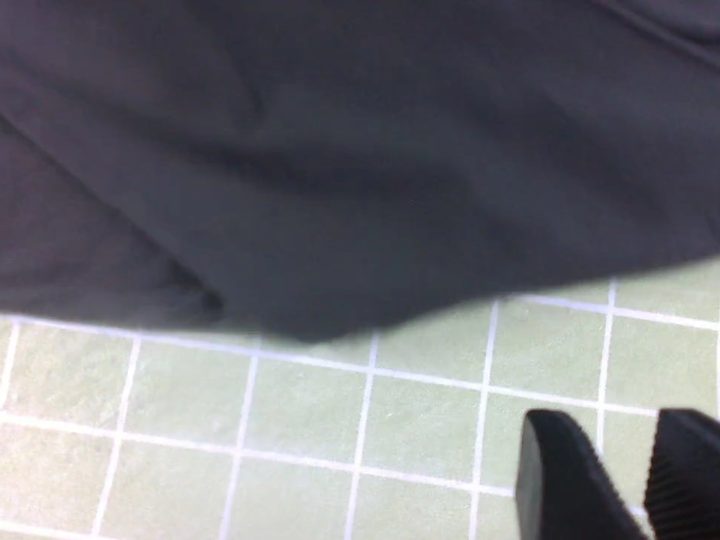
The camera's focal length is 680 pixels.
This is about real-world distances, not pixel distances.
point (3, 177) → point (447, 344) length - 19.5 centimeters
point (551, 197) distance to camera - 28.9 centimeters
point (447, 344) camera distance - 27.9 centimeters
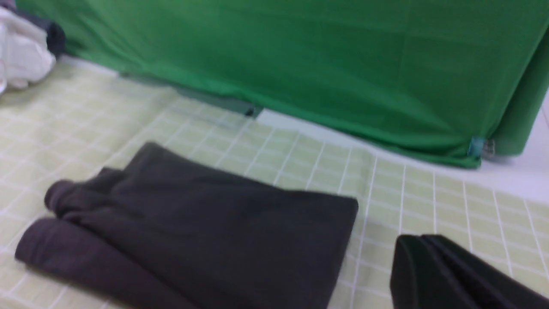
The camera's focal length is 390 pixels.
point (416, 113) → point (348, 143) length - 13.1 centimeters
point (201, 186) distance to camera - 51.9 centimeters
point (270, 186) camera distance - 53.7 centimeters
